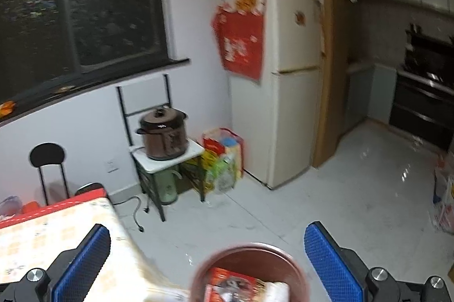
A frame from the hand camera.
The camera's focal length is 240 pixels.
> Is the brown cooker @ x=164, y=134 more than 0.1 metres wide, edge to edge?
Yes
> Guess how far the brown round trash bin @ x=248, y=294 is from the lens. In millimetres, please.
About 514 millimetres.
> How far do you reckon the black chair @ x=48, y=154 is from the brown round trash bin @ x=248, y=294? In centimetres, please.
About 109.3 centimetres.
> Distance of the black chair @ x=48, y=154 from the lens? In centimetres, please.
The black chair @ x=48, y=154 sits about 103.1 centimetres away.
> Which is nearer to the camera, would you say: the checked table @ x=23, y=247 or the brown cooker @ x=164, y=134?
The checked table is nearer.
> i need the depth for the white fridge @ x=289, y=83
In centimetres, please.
Depth: 136.9 centimetres.
